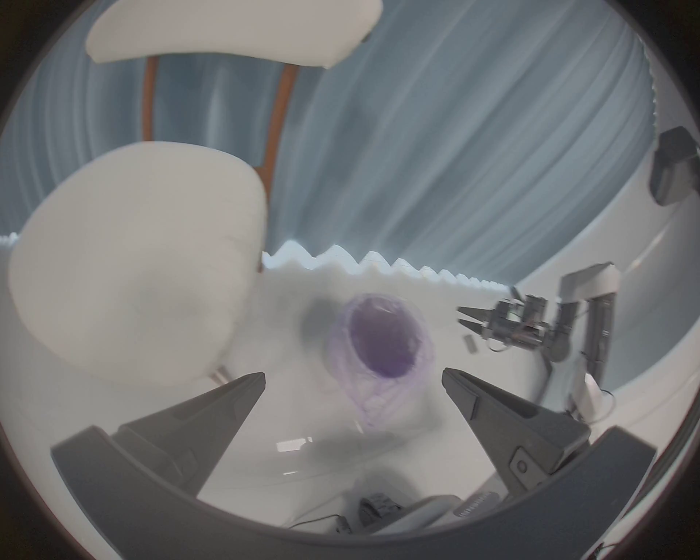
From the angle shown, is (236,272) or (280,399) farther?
(280,399)

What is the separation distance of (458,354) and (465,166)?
2.788 ft

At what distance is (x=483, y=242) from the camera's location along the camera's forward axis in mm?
917

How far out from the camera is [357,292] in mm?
808

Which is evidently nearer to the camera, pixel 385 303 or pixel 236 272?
pixel 236 272

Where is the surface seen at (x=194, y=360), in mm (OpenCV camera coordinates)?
(-123, 62, 116)

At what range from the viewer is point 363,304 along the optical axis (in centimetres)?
48.2

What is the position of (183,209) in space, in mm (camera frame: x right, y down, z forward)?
(-197, -85, 170)

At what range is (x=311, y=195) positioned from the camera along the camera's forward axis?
0.59 metres

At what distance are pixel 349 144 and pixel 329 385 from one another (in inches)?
27.63

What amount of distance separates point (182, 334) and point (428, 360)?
1.617 feet

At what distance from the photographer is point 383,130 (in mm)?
386

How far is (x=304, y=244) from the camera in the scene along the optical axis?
738 millimetres

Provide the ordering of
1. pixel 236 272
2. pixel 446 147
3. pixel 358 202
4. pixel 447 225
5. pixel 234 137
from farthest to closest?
1. pixel 447 225
2. pixel 358 202
3. pixel 446 147
4. pixel 234 137
5. pixel 236 272

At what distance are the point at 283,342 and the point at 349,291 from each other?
34.3cm

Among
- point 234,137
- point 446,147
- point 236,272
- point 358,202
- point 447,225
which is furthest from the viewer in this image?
point 447,225

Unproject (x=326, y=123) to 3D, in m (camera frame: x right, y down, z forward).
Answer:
(-0.062, -0.402, 0.394)

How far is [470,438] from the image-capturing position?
1.914 feet

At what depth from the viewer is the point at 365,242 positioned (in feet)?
2.49

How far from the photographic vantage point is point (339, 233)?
0.75 metres

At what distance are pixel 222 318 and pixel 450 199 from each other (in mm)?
782

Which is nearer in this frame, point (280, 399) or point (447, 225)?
point (280, 399)

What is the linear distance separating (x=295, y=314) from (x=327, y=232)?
309mm
